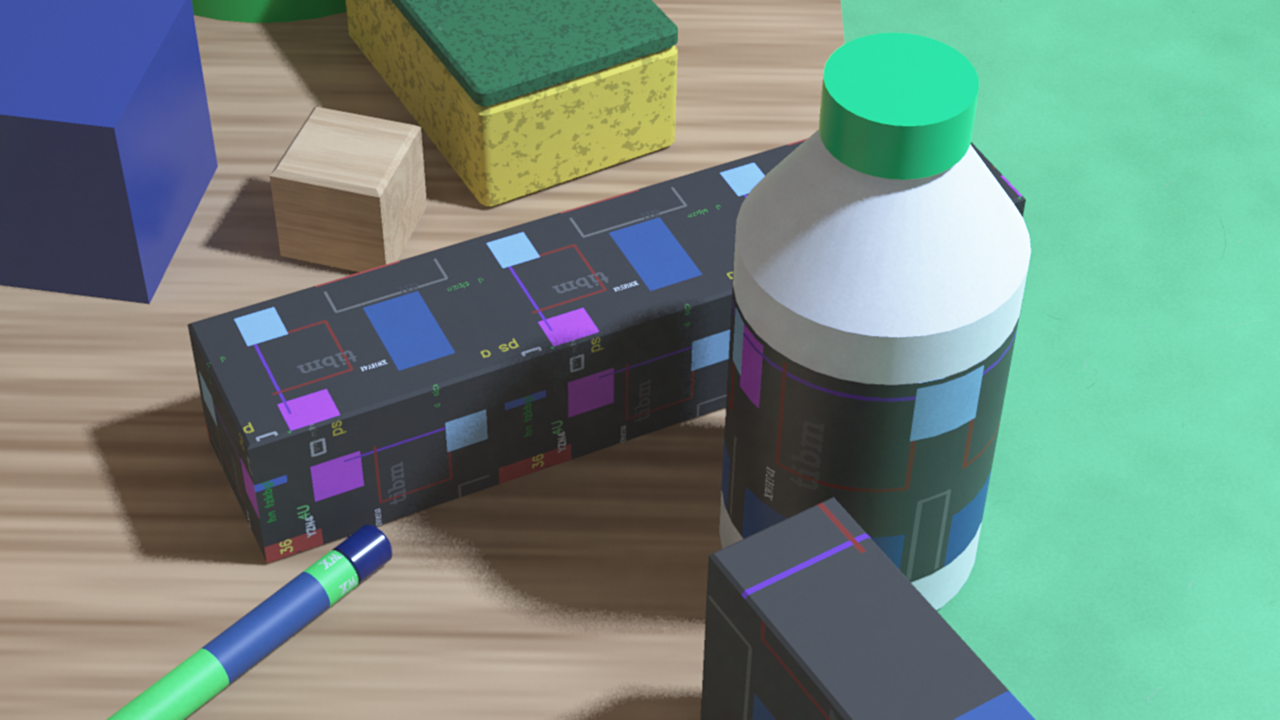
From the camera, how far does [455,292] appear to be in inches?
19.91

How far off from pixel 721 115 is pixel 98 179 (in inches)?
7.17

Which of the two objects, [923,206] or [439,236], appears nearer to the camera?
[923,206]

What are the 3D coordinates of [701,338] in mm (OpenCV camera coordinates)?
(15, -5, 513)

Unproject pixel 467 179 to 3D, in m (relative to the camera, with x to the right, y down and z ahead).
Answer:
(-0.047, -0.050, 0.591)

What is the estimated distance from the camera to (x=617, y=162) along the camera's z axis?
0.601 metres

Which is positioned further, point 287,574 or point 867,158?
point 287,574

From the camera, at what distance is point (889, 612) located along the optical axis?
406 millimetres

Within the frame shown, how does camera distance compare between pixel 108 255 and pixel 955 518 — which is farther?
pixel 108 255

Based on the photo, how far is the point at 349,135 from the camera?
1.847 feet

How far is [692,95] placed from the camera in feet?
2.057

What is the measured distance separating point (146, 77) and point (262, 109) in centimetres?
8.4

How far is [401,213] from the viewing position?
0.567 m

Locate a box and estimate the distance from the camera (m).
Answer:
[478,358], 0.490 m

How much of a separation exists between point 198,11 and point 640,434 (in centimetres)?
22.1

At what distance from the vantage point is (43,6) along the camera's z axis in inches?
21.87

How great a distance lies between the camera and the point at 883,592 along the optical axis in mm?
409

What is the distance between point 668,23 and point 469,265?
10.9cm
